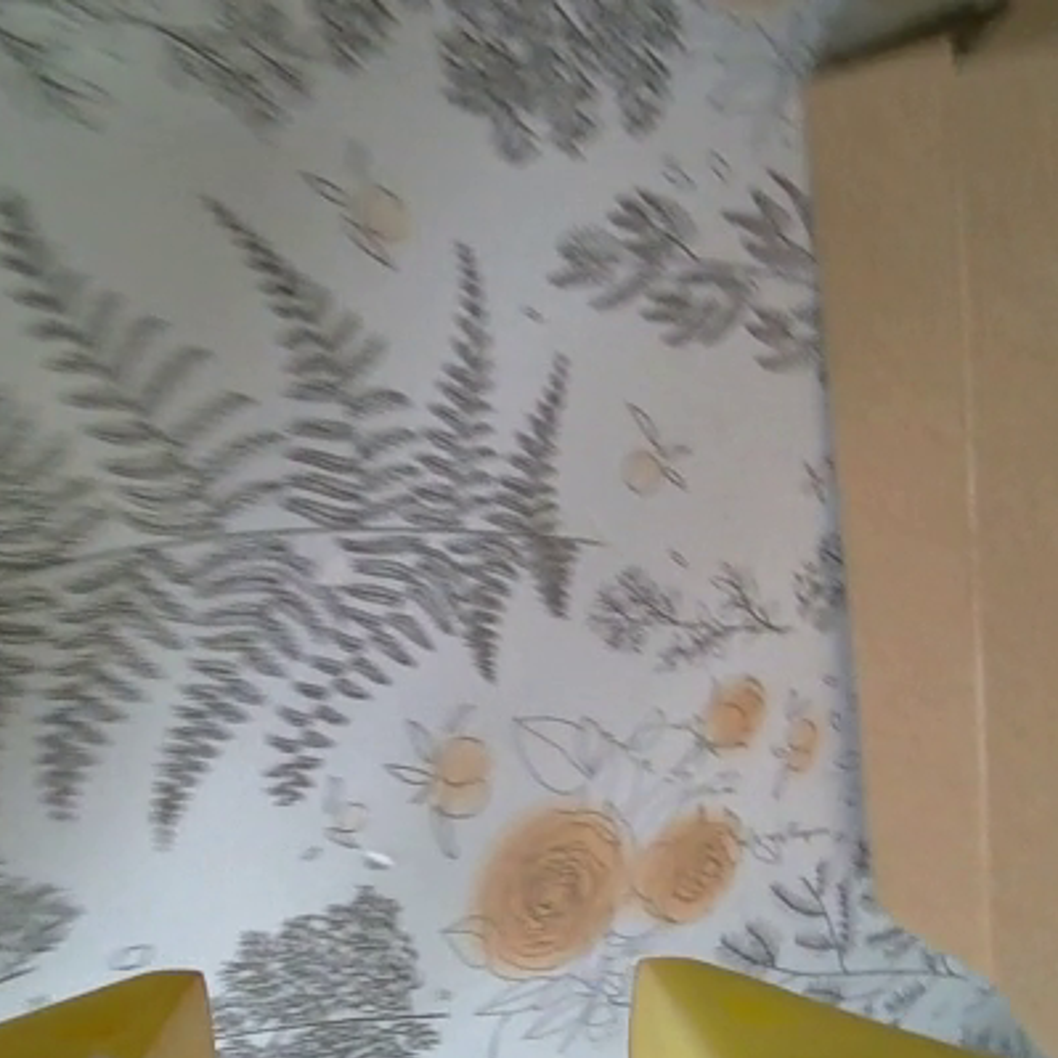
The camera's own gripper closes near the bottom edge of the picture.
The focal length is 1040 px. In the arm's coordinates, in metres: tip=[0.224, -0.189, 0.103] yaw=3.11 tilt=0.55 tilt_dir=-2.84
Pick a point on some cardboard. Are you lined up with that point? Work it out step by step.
Cardboard: at (1027, 200)
Spot straight below the gripper: (145, 723)
Error right in the picture ≈ 0.136 m
Error up in the picture ≈ 0.079 m
Picture right, in the arm's axes = (cos(yaw), sin(yaw)) = (cos(3.11), sin(3.11)) = (-1.000, 0.032)
Picture up, in the arm's axes = (-sin(yaw), cos(yaw)) = (-0.032, -1.000)
Move = error right × picture right + error up × picture up = 0.136 × (-1.000, 0.032) + 0.079 × (-0.032, -1.000) = (-0.139, -0.075) m
Goal = tip + move = (0.224, -0.189) + (-0.139, -0.075) = (0.085, -0.264) m
Length of the move = √((-0.139)² + (-0.075)²) = 0.158 m
Lined up (within 0.02 m)? 0.158 ≥ 0.02, so no
